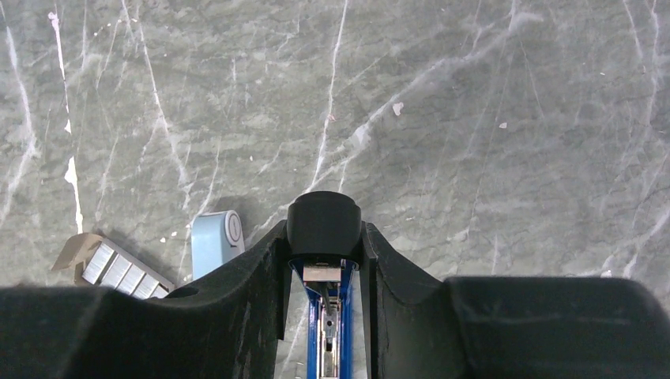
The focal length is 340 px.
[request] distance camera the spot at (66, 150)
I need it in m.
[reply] I'd say 0.272 m.
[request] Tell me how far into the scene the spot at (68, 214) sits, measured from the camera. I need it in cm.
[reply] 27.5 cm, roughly.
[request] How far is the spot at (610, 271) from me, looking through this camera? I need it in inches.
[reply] I'd say 9.7 in.
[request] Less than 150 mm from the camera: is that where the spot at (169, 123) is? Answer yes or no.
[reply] no
